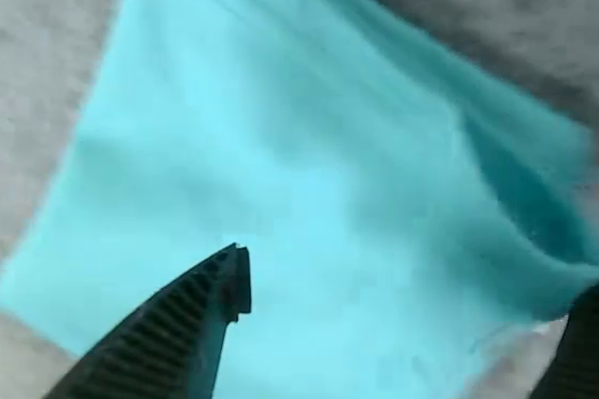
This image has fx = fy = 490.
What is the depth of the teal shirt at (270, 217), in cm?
18.3
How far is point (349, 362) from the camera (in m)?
0.183
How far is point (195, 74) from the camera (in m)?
0.177
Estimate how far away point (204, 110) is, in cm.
17.9
